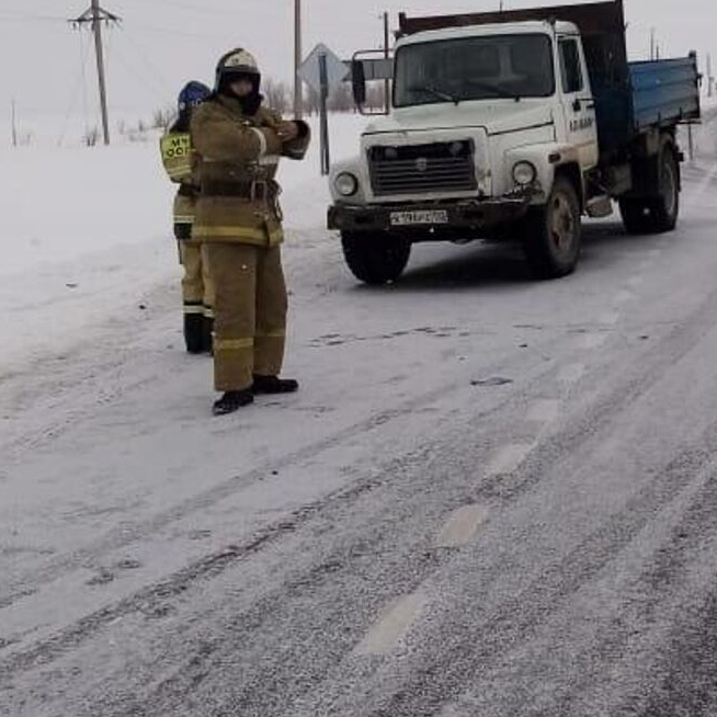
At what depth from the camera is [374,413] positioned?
694cm

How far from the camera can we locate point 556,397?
6.97 metres

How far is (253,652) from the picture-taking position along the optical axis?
390 cm

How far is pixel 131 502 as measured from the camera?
18.4 feet

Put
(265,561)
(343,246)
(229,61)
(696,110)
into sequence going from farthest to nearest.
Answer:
(696,110)
(343,246)
(229,61)
(265,561)

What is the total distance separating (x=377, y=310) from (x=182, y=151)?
2511 mm

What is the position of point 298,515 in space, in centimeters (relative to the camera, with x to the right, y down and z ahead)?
(-23, 61, 522)

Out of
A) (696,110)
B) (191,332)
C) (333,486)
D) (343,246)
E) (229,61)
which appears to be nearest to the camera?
(333,486)

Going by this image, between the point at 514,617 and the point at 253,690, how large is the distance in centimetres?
83

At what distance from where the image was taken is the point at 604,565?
4.40 metres

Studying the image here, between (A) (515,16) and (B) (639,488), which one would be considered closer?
(B) (639,488)

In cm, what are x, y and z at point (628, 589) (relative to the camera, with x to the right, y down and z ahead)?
(86, 73, 417)

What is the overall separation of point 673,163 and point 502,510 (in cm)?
1110

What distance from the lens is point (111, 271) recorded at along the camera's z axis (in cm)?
1375

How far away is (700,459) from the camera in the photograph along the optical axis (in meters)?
5.58

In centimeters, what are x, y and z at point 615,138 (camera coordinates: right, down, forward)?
(271, -232, 1351)

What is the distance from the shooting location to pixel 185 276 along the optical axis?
9.06 metres

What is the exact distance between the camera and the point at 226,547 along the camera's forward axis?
4892 mm

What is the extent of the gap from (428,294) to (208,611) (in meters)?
7.26

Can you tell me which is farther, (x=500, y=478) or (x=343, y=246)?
(x=343, y=246)

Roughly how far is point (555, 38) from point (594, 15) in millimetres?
1622

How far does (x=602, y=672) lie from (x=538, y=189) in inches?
319

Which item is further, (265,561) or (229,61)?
(229,61)
